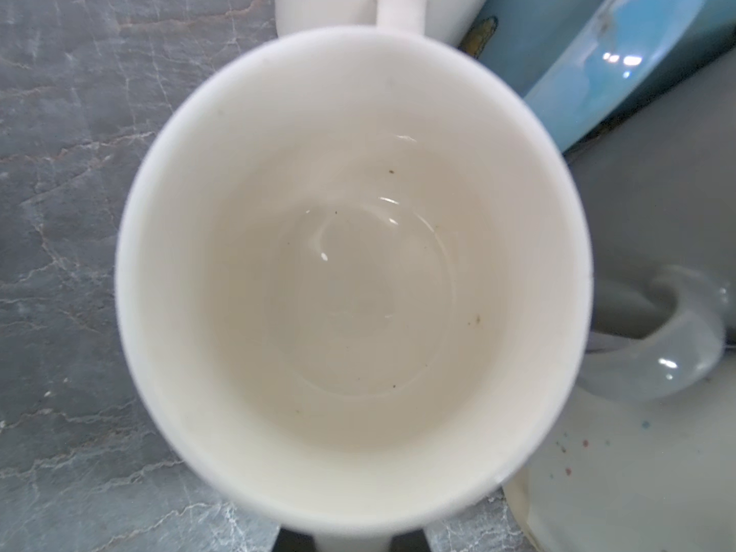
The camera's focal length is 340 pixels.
Q1. Does the gripper move toward the blue handle near (618, 65) when it travels right? Return a boolean.
A1. True

Q2. If you start at the grey handle near (671, 363) and move toward the blue handle near (618, 65) in the picture, do you go down or up?
A2. Up

Q3. Going sideways, which direction moves the gripper away from the grey handle near (671, 363): right or left?
A3. Left

